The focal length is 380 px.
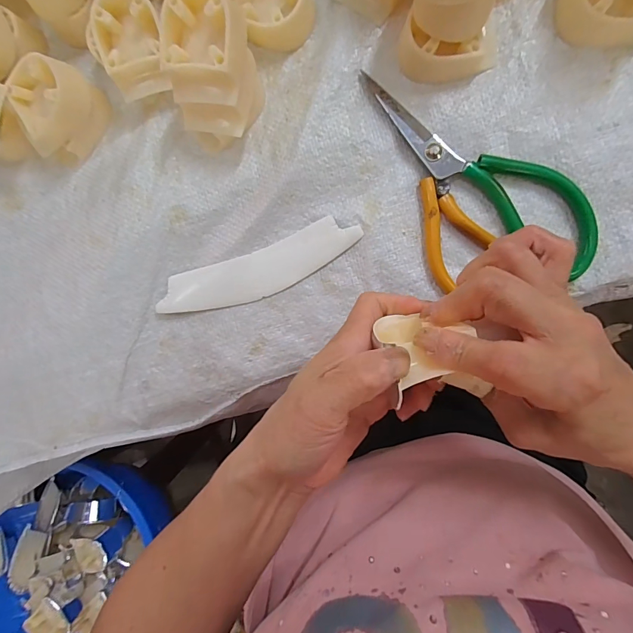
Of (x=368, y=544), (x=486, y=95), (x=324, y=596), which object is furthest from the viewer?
(x=486, y=95)

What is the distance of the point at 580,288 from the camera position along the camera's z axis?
25.5cm

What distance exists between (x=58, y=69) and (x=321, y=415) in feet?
0.948

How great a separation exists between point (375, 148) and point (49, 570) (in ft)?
1.871

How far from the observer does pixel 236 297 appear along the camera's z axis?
281mm

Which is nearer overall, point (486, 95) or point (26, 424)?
point (486, 95)

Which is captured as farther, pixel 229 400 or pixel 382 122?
pixel 229 400

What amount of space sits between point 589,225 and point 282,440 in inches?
9.21

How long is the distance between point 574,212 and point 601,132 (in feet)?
0.175

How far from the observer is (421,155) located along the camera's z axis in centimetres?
25.6

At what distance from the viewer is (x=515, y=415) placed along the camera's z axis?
182mm

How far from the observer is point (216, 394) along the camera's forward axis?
290 mm

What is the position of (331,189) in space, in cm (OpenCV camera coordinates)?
(1.0, -9.2, 27.2)

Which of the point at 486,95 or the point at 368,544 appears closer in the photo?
the point at 368,544

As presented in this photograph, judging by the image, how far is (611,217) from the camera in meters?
0.248

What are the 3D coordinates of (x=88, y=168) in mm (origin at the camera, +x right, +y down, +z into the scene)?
(-180, -117, 296)

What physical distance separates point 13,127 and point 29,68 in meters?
0.043

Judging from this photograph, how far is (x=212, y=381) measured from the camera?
0.286m

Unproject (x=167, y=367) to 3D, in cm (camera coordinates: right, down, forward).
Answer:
(-11.4, 3.9, 29.0)

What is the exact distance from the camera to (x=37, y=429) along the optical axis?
0.295 m

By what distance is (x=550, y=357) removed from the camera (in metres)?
0.147

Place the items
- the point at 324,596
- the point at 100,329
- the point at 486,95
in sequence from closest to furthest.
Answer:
the point at 324,596, the point at 486,95, the point at 100,329

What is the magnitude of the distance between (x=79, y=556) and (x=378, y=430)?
0.404 m
